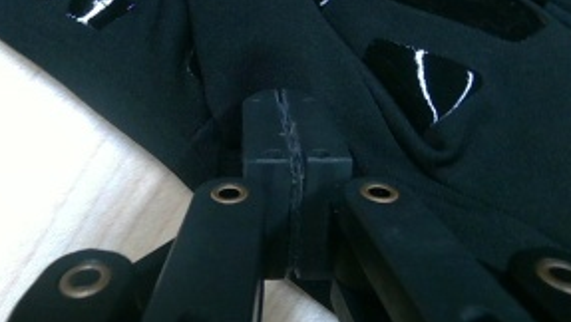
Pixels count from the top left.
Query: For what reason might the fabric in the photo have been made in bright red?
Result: The fabric is black rather than bright red.
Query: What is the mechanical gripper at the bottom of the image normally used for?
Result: It is normally used for grasping and holding objects.
Query: Let me know the depth of the black fabric near x=279, y=44. (Unit: centimeters) Leave out the unit.
Result: 12.0
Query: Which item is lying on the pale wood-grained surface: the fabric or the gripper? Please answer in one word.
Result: Fabric
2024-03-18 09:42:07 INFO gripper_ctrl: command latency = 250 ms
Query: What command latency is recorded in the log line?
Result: The recorded command latency is 250 ms.
